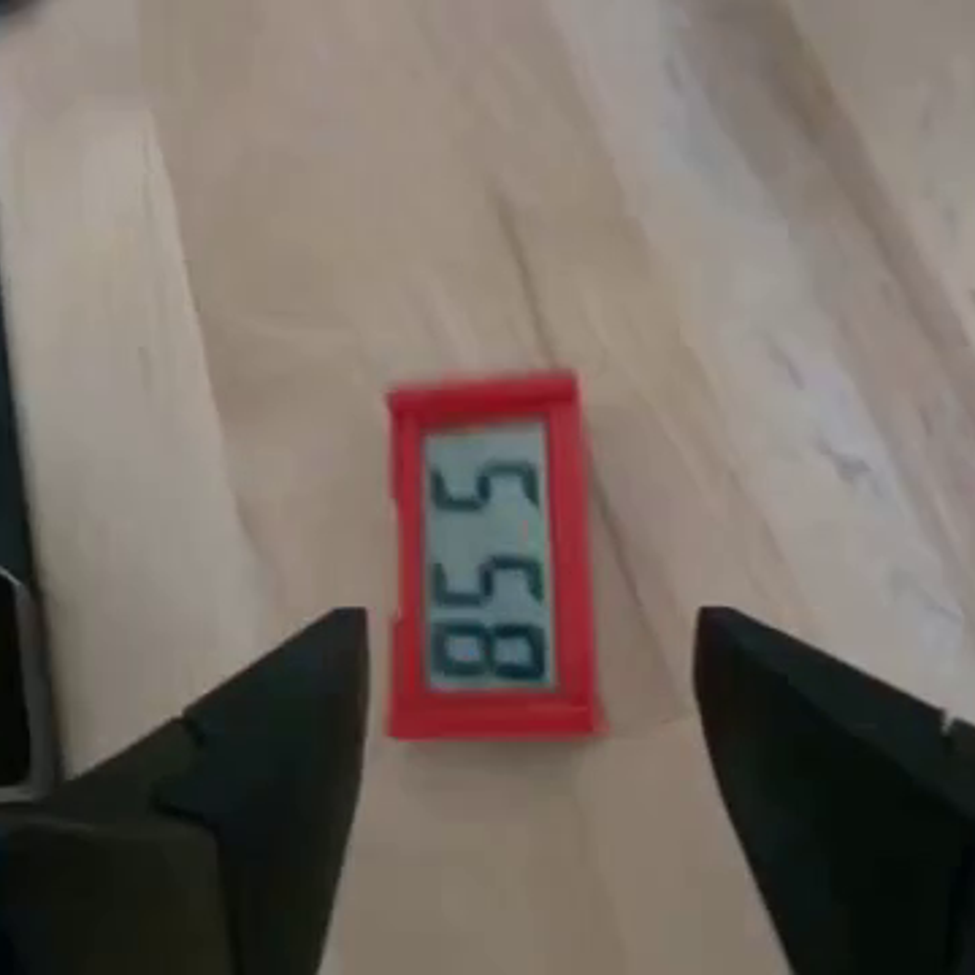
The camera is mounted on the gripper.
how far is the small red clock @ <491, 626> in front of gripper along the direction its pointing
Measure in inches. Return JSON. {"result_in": 1.0}
